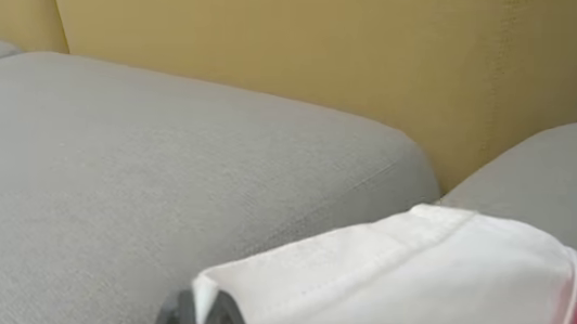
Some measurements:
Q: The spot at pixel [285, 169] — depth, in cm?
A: 60.3 centimeters
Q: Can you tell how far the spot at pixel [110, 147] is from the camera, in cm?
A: 65.0 centimeters
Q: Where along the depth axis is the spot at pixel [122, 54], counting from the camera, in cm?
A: 119.8 centimeters
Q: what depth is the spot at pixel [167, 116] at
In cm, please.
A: 74.6 centimeters
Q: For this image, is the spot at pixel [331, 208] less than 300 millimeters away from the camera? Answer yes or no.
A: No
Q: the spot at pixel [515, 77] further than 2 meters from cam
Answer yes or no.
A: No
